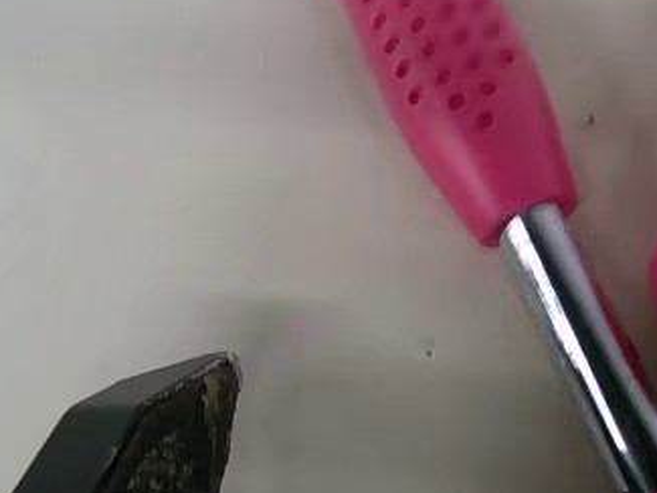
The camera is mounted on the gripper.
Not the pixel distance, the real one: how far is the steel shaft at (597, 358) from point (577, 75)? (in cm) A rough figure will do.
Approximately 5 centimeters.
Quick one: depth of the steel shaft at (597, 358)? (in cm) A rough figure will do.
Approximately 9 centimeters.
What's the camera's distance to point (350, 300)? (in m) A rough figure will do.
Approximately 0.11 meters.
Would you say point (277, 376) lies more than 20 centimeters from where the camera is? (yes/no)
No.
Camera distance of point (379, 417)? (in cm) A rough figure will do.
Approximately 10 centimeters.
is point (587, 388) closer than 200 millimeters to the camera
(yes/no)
Yes.
